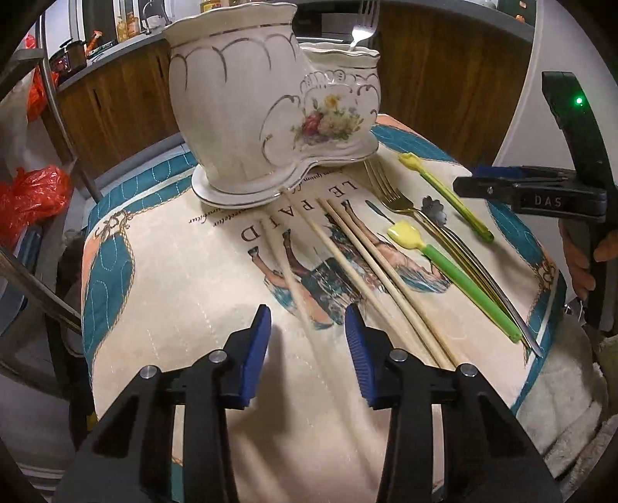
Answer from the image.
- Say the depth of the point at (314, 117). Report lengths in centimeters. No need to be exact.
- Roughly 15 cm
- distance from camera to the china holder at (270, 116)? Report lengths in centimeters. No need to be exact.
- Roughly 12 cm
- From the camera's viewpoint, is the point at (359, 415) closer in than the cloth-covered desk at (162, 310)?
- Yes
